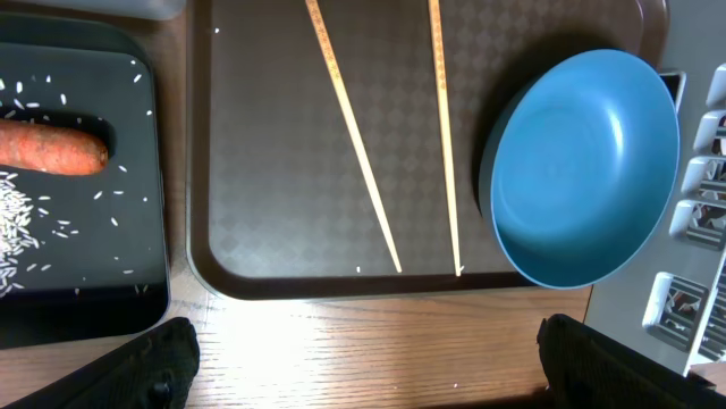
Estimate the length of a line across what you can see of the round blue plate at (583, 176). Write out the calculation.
Real span ≈ 20.1 cm
Edge pixels: (545, 286), (623, 52)
Apparent span = √((623 - 545)² + (286 - 52)²) = 247 px
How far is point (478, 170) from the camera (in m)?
0.327
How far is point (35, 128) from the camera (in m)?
0.210
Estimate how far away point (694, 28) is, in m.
0.329
